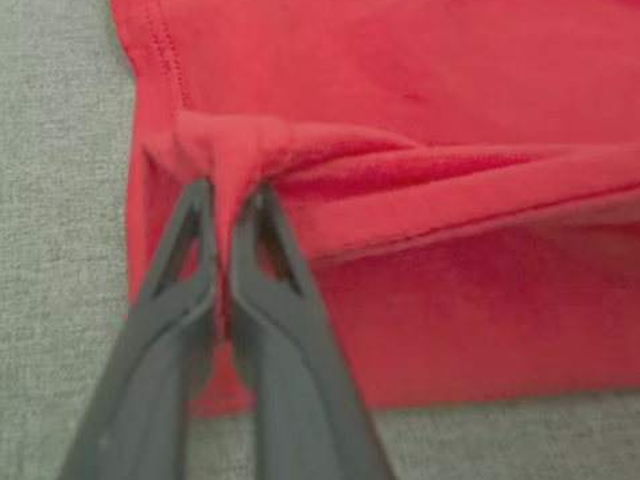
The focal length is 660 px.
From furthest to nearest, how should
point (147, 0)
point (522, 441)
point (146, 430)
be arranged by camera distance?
point (147, 0) → point (522, 441) → point (146, 430)

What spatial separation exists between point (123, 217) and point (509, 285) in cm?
9.9

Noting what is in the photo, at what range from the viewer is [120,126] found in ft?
0.647

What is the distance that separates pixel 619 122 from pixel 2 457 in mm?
203

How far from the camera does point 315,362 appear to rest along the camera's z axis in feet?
0.243

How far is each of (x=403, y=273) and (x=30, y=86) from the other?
134 mm

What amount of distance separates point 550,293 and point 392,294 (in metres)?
0.040

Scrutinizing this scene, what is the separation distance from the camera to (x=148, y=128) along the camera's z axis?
193mm

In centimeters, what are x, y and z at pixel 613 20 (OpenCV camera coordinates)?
(11.7, -8.8, 27.4)

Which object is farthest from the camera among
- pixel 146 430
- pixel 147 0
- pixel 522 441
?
pixel 147 0

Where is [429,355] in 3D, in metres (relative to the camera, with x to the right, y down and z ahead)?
(0.024, 0.026, 0.163)

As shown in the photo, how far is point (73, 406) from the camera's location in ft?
0.472

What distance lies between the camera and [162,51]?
0.670ft

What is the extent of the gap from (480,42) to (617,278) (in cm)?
11.0

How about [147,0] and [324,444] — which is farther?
[147,0]

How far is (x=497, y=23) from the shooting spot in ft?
0.848

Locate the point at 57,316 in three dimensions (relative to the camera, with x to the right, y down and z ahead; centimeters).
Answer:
(-6.3, 1.9, 15.5)

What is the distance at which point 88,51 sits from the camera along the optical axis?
219mm

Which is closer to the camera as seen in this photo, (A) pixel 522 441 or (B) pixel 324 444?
(B) pixel 324 444

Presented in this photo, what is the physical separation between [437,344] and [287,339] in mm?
93

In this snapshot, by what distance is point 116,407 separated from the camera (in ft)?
0.218

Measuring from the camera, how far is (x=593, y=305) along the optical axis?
0.578 ft
